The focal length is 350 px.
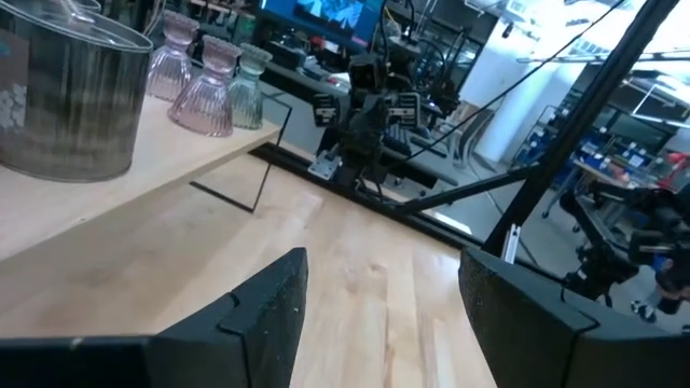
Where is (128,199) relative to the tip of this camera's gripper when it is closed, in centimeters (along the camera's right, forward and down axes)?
(-15.4, 11.8, -1.8)

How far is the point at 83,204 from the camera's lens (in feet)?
0.68

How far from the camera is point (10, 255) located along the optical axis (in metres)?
0.16

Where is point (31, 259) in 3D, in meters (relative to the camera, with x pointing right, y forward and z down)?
(-0.157, 0.171, 0.030)

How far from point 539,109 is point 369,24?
3.23 metres

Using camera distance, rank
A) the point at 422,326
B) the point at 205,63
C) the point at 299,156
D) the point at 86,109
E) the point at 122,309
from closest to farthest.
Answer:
the point at 86,109 → the point at 122,309 → the point at 205,63 → the point at 422,326 → the point at 299,156

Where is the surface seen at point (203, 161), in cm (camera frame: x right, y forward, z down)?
(-13.3, 31.9, -3.4)

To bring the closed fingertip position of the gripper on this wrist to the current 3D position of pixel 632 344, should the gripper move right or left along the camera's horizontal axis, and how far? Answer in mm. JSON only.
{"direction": "right", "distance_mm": 30}

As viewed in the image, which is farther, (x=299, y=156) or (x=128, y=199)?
(x=299, y=156)

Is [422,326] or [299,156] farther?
[299,156]

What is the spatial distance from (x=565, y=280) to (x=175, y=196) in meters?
0.85

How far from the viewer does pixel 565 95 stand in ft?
12.34

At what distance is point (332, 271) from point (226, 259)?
15.1 centimetres

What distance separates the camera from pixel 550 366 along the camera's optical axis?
65mm

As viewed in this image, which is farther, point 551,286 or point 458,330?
point 458,330

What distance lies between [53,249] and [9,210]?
1.11 inches

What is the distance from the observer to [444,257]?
713 mm

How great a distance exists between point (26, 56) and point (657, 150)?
16.706ft

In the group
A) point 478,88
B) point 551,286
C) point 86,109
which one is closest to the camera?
point 551,286

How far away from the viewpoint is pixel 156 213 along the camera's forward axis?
1.505 ft

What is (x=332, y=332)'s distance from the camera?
1.321 feet

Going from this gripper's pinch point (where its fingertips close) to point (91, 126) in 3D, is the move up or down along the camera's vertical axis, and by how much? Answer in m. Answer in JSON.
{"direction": "up", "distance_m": 0.062}

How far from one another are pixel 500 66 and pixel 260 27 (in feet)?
11.07

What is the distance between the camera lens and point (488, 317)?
0.285 ft

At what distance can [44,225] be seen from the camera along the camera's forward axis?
0.593 feet

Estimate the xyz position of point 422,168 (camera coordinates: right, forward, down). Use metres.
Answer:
(0.226, 1.065, -0.091)

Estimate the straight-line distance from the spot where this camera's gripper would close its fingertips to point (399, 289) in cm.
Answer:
45.2
